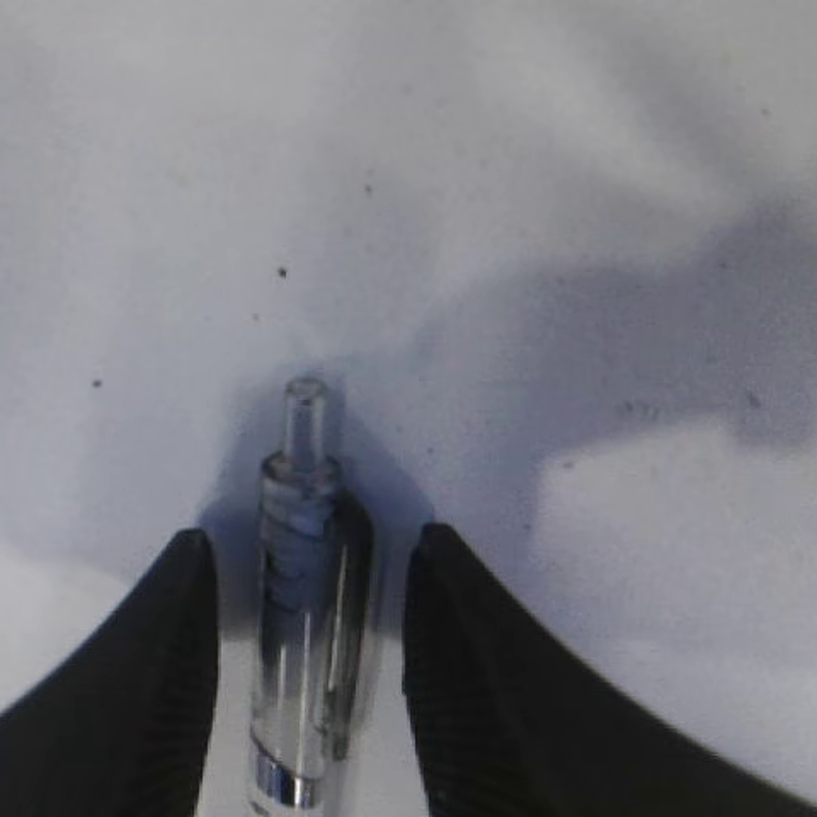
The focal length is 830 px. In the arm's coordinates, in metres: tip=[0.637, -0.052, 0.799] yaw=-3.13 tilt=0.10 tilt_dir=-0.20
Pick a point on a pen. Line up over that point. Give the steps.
Pen: at (302, 589)
Where the gripper would land: (304, 551)
Gap right in the image ≈ 0.000 m
Gap up in the image ≈ 0.001 m
Image right, in the arm's axes = (cos(yaw), sin(yaw)) = (cos(-3.13), sin(-3.13)) = (-1.000, -0.012)
Image up, in the arm's axes = (-sin(yaw), cos(yaw)) = (0.012, -1.000)
Move = gap right × image right + gap up × image up = 0.000 × (-1.000, -0.012) + 0.001 × (0.012, -1.000) = (0.000, -0.001) m
Target = tip + move = (0.637, -0.052) + (0.000, -0.001) = (0.637, -0.053) m
Length of the move = √(0.000² + (-0.001)²) = 0.001 m
Lined up to begin with (within 0.02 m)? 0.001 < 0.02, so yes
